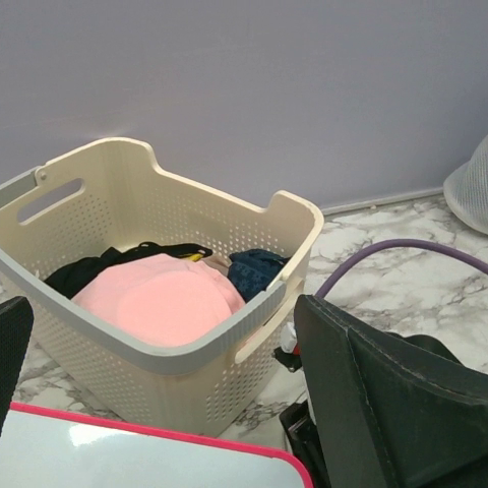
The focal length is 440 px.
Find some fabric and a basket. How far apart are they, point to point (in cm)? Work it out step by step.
Fabric: at (256, 263), depth ~ 52.5 cm
Basket: at (178, 388), depth ~ 37.7 cm
Difference across the image ~ 13.7 cm
Depth difference = 52.5 - 37.7 = 14.8 cm
Straight-line distance = sqrt(difference across the image**2 + depth difference**2) = sqrt(13.7**2 + 14.8**2) = 20.2 cm
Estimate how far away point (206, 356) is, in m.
0.349
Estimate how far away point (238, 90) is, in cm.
64.0
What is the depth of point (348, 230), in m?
0.752
